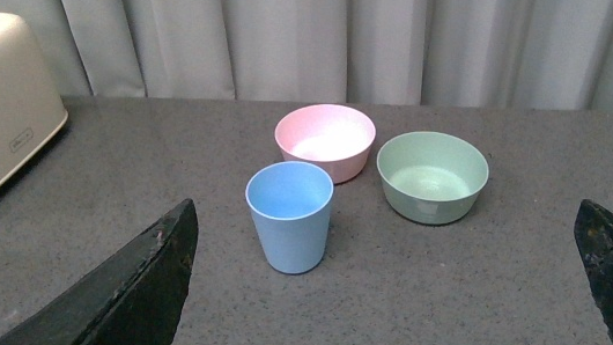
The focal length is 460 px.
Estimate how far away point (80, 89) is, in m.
0.723
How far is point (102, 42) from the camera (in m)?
0.663
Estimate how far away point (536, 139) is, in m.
0.620
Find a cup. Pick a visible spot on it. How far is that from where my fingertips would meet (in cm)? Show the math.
Where the fingertips would meet: at (375, 212), depth ≈ 10.0 cm
Cup: at (288, 195), depth ≈ 45.1 cm
Forward = object depth - fingertip depth = 45.1 - 10.0 = 35.1 cm
Right of the fingertips ≈ -5.8 cm
Down from the fingertips ≈ 6.2 cm
Total distance = √(forward² + right² + down²) = √(35.1² + (-5.8)² + 6.2²) = 36.1 cm
